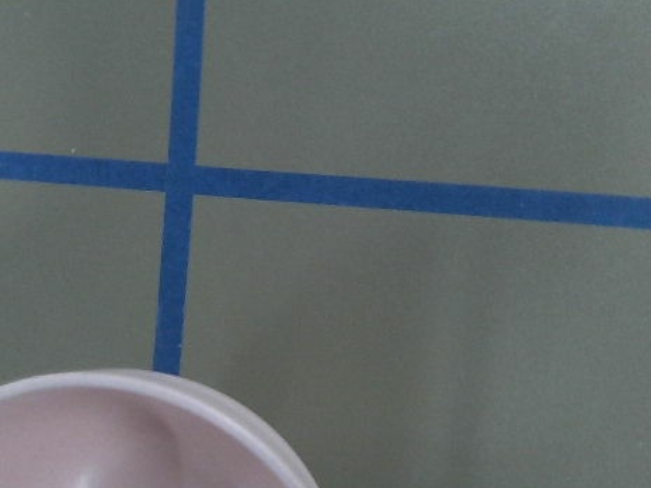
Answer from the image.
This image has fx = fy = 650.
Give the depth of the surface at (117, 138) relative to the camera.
8.8 inches
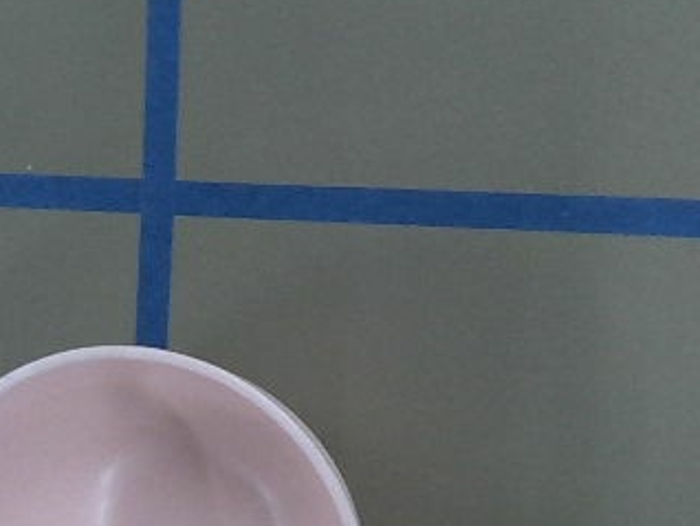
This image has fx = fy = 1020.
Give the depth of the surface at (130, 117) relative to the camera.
11.6 inches
